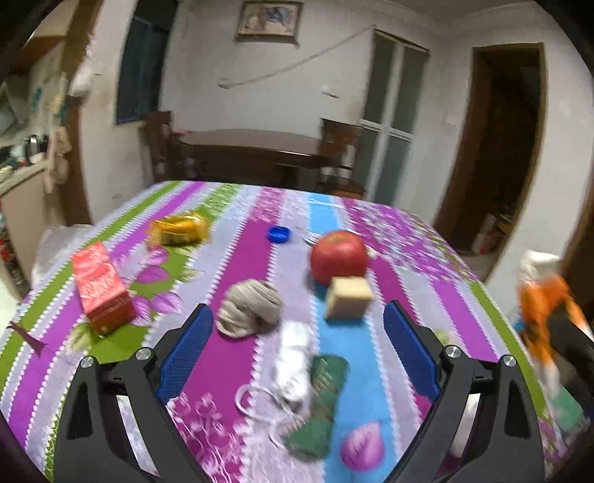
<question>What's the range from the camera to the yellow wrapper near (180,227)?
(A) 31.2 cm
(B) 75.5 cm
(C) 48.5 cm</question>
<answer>A</answer>
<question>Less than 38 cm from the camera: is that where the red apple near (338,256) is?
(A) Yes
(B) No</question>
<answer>A</answer>
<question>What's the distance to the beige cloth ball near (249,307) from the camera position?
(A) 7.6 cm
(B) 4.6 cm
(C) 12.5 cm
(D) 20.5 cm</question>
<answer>D</answer>
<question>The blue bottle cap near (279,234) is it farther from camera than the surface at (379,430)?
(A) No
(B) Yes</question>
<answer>B</answer>
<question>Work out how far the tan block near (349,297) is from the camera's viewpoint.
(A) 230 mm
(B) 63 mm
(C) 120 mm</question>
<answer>A</answer>
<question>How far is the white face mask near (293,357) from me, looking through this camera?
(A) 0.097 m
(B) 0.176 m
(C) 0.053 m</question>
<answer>B</answer>
